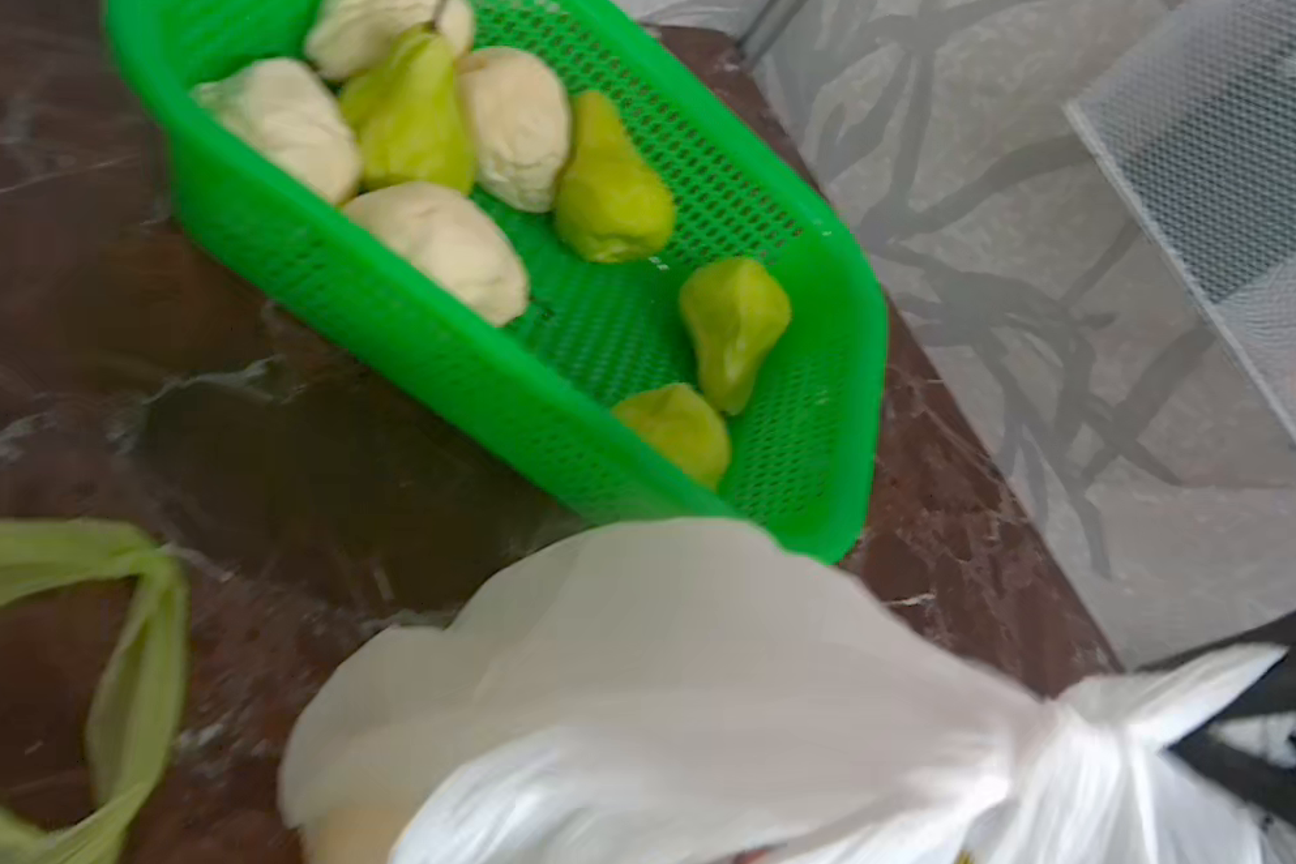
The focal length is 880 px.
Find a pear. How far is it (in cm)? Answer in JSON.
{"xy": [608, 205], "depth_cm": 49.2}
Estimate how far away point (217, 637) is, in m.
0.329
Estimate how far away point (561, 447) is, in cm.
39.7
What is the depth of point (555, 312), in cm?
50.2
